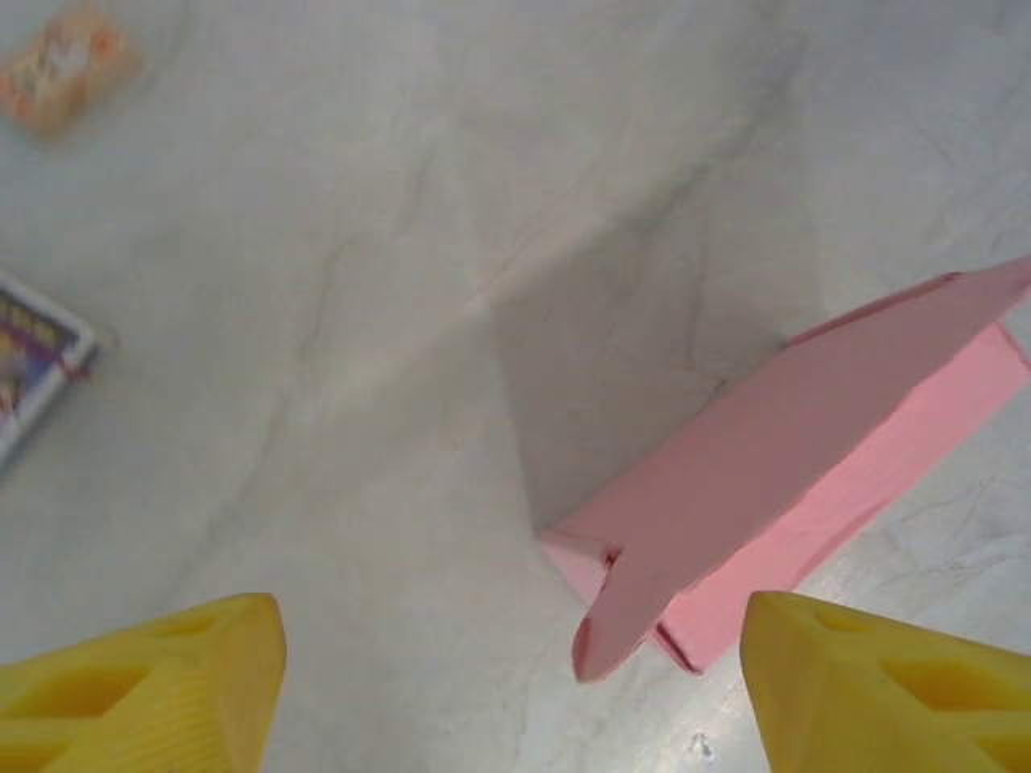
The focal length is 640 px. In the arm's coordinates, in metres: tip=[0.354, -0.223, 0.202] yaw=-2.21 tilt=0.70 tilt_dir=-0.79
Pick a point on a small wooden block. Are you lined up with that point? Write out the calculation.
Small wooden block: pixel (81, 57)
Going straight down, the gripper lands at: (456, 571)
Error right in the picture ≈ -0.168 m
Error up in the picture ≈ 0.221 m
Picture right, in the arm's axes = (cos(yaw), sin(yaw)) = (cos(-2.21), sin(-2.21)) = (-0.597, -0.803)
Picture up, in the arm's axes = (-sin(yaw), cos(yaw)) = (0.803, -0.597)
Move = error right × picture right + error up × picture up = -0.168 × (-0.597, -0.803) + 0.221 × (0.803, -0.597) = (0.278, 0.003) m
New position = tip + move = (0.354, -0.223) + (0.278, 0.003) = (0.632, -0.220) m
Length of the move = √(0.278² + 0.003²) = 0.278 m
Lined up (within 0.02 m)? 0.278 ≥ 0.02, so no
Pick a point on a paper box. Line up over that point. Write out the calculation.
Paper box: pixel (738, 506)
Going straight down, the gripper lands at: (456, 571)
Error right in the picture ≈ 0.067 m
Error up in the picture ≈ 0.021 m
Picture right, in the arm's axes = (cos(yaw), sin(yaw)) = (cos(-2.21), sin(-2.21)) = (-0.597, -0.803)
Picture up, in the arm's axes = (-sin(yaw), cos(yaw)) = (0.803, -0.597)
Move = error right × picture right + error up × picture up = 0.067 × (-0.597, -0.803) + 0.021 × (0.803, -0.597) = (-0.023, -0.066) m
New position = tip + move = (0.354, -0.223) + (-0.023, -0.066) = (0.331, -0.289) m
Length of the move = √((-0.023)² + (-0.066)²) = 0.070 m
Lined up before the move (within 0.02 m)? 0.070 ≥ 0.02, so no
